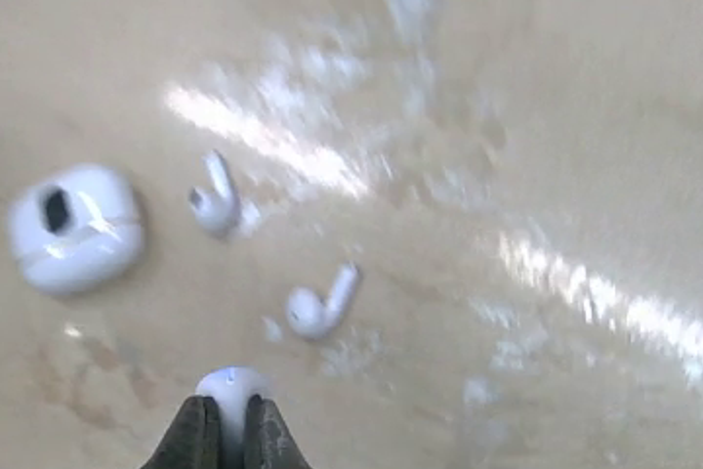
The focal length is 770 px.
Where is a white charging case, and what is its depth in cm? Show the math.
Position in the image: (77, 231)
Edge pixels: (17, 257), (137, 202)
Apparent size = sqrt((137 - 17)^2 + (257 - 202)^2) = 132 px
Actual size ≈ 5.2 cm
Distance = focal length * actual size / apparent size = 770 * 5.2 / 132 = 30.3 cm
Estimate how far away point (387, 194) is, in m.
0.279
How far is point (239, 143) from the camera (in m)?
0.300
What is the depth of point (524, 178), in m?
0.264
